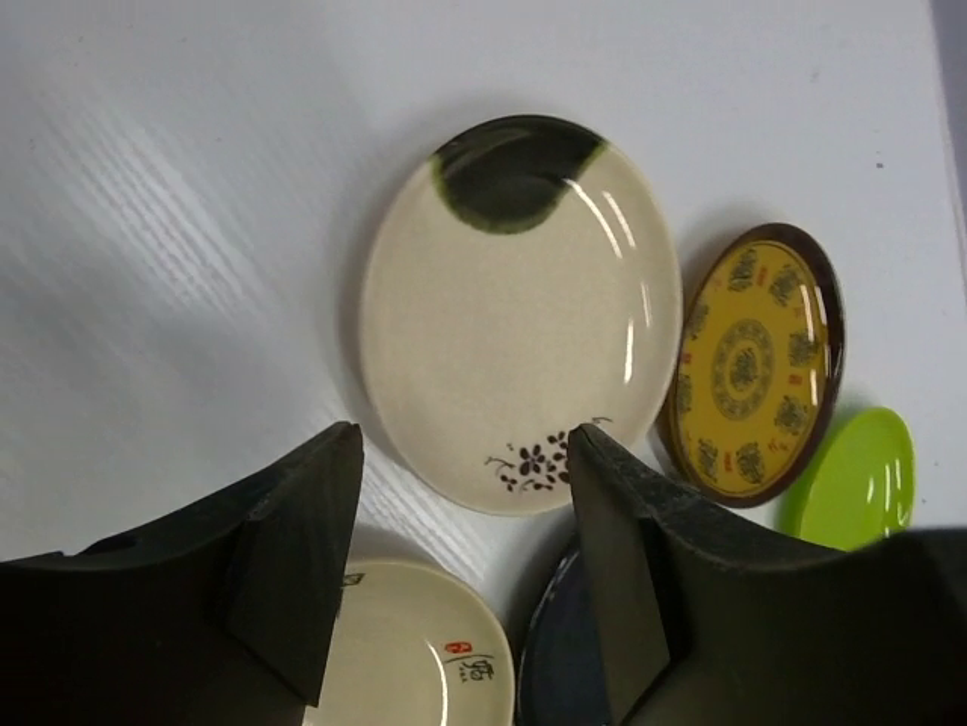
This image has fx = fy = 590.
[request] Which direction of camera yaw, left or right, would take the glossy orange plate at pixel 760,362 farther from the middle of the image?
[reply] left
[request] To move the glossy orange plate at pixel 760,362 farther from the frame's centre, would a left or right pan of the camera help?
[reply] left
